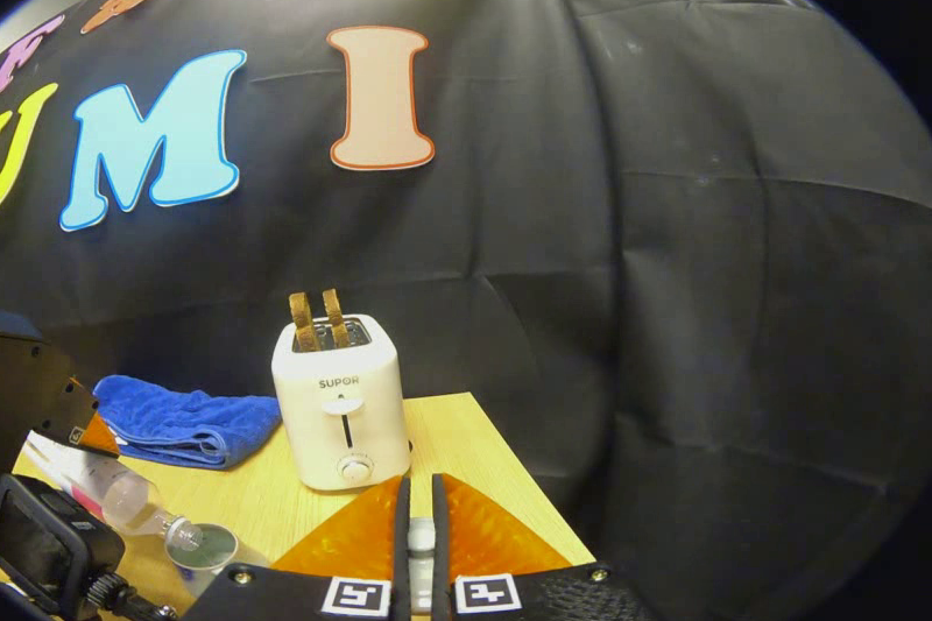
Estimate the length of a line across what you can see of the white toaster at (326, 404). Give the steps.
Real size ≈ 12.2 cm
Edge pixels: (281, 411), (401, 393)
Size in the image = √((401 − 281)² + (411 − 393)²) = 121 px
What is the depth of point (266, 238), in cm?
50.9
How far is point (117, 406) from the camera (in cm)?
45.7
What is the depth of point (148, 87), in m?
0.38
